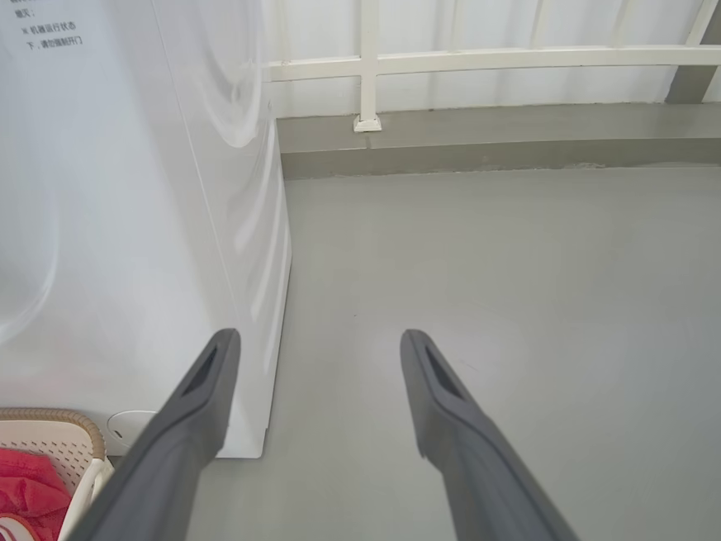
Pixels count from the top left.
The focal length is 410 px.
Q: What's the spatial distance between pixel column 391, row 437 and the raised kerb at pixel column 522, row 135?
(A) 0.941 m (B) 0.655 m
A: (A) 0.941 m
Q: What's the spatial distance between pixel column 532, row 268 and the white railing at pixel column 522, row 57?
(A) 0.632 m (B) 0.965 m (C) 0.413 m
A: (A) 0.632 m
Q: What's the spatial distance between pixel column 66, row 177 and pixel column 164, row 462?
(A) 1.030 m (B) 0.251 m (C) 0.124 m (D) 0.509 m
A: (B) 0.251 m
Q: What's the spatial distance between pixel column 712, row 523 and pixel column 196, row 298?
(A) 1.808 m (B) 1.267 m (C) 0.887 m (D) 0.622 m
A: (D) 0.622 m
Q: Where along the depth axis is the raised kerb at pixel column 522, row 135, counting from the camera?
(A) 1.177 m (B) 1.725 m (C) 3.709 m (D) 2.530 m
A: (A) 1.177 m
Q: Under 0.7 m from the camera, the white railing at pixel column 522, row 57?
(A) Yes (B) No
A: (B) No
